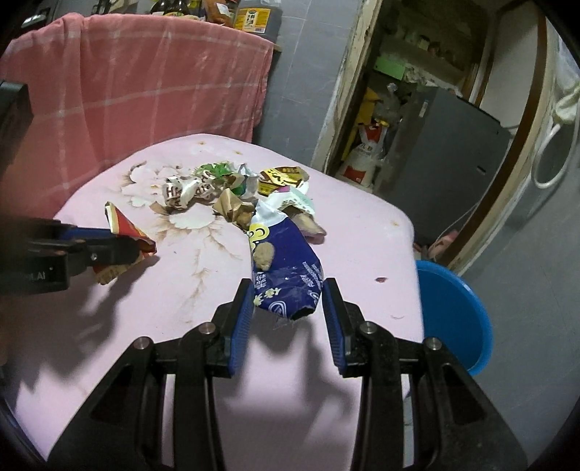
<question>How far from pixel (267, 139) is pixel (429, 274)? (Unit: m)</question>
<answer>Roughly 0.668 meters in a straight line.</answer>
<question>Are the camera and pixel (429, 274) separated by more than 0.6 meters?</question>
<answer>no</answer>
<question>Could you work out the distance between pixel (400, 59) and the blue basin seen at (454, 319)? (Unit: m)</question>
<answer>About 1.884 meters apart.</answer>
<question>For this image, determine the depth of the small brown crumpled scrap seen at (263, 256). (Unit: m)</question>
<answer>It's roughly 0.149 meters from the lens.</answer>
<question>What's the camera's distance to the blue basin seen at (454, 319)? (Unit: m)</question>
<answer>0.378 meters or so.</answer>
